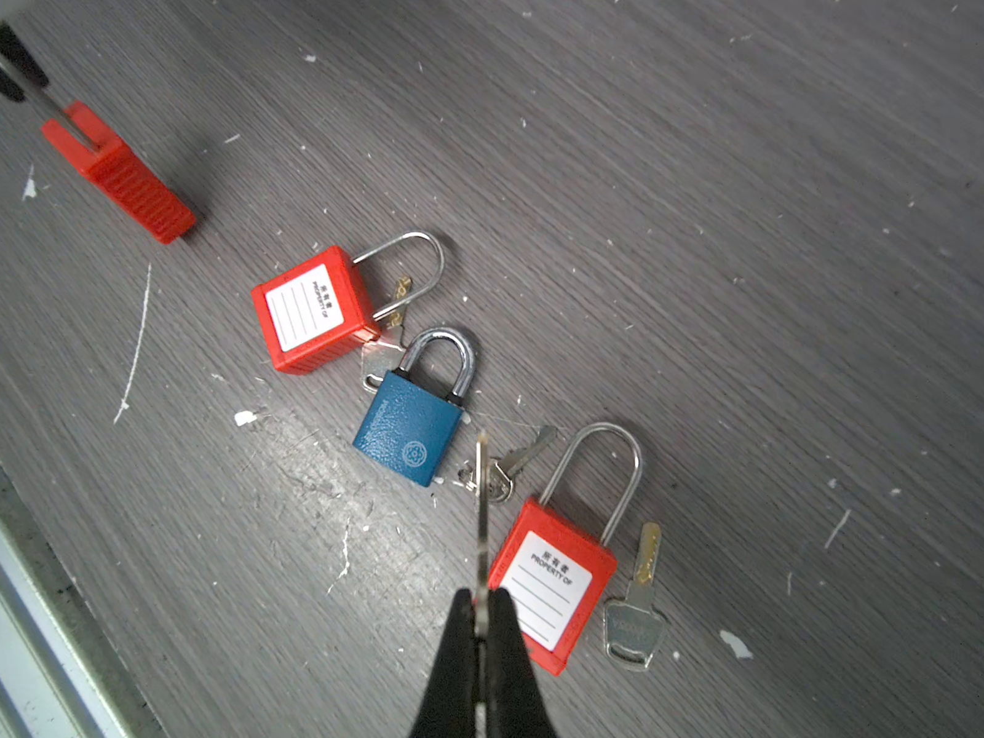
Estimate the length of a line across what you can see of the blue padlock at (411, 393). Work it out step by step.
Actual span ≈ 3.7 cm
Edge pixels: (383, 380), (460, 418)
Apparent span = √((460 - 383)² + (418 - 380)²) = 86 px
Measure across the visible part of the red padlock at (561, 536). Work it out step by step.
Actual span ≈ 3.8 cm
Edge pixels: (520, 515), (616, 565)
Apparent span = √((616 - 520)² + (565 - 515)²) = 108 px
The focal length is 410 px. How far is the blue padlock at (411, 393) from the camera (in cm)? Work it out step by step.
Distance = focal length × actual span / apparent span = 410 × 3.7 / 86 = 17.6 cm
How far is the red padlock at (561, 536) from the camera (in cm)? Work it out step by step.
Distance = focal length × actual span / apparent span = 410 × 3.8 / 108 = 14.4 cm
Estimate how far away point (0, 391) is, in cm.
22.5
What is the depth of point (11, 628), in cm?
20.5
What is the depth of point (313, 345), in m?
0.178
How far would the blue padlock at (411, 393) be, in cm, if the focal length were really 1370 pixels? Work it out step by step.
Distance = focal length × actual span / apparent span = 1370 × 3.7 / 86 = 58.9 cm
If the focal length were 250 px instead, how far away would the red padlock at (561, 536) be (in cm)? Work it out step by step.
Distance = focal length × actual span / apparent span = 250 × 3.8 / 108 = 8.8 cm
